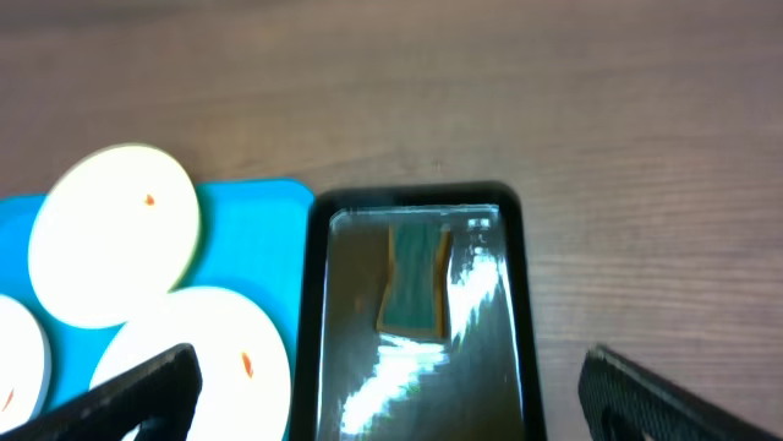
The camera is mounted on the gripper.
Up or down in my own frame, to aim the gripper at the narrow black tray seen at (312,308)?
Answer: Down.
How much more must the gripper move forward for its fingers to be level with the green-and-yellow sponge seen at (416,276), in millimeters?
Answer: Approximately 244 millimeters.
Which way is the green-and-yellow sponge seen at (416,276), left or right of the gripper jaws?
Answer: Right.
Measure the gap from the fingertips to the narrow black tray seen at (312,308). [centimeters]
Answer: Approximately 28.0 centimeters.
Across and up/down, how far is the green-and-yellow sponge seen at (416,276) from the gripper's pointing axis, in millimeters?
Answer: Right: 25 millimeters, down: 131 millimeters.
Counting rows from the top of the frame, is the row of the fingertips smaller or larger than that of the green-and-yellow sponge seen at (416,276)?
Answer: Larger.
